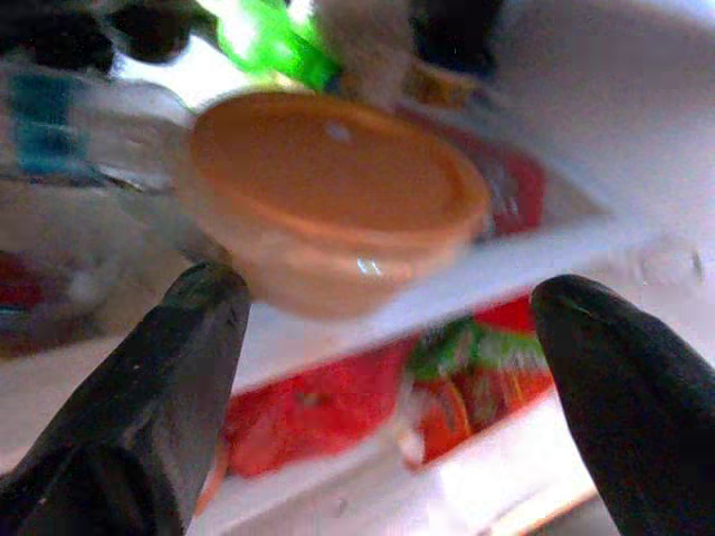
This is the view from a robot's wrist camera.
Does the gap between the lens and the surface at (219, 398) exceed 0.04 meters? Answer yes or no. Yes.
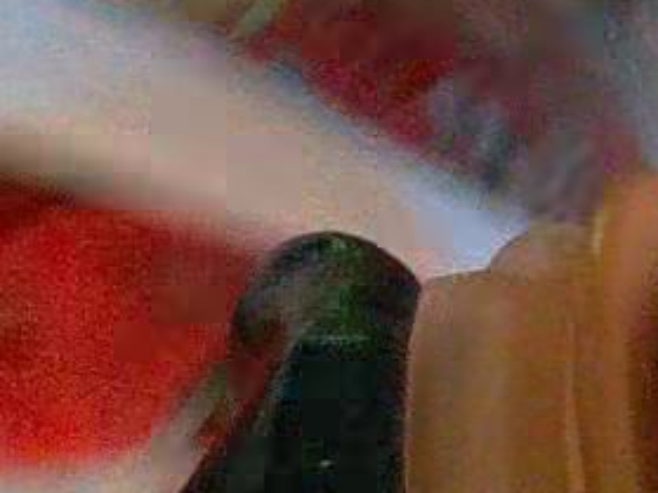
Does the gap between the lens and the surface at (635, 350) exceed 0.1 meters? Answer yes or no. No.
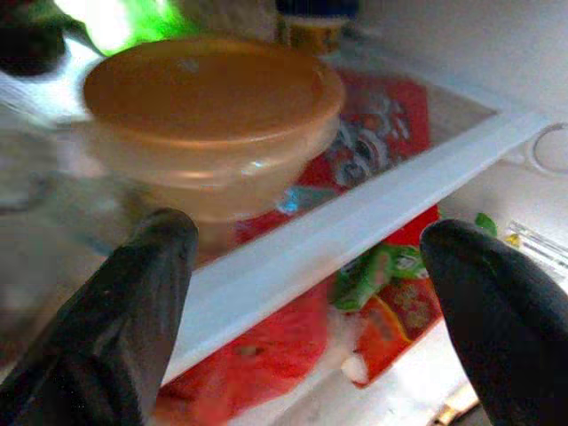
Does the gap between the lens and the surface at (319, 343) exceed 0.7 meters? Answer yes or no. No.
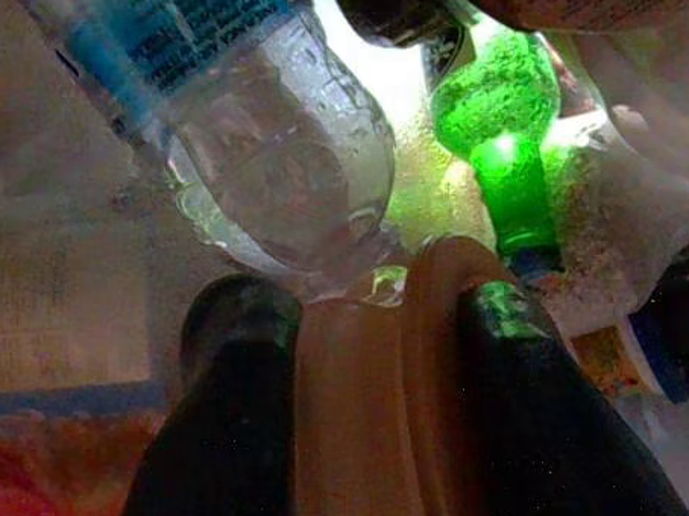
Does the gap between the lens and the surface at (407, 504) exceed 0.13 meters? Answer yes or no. No.
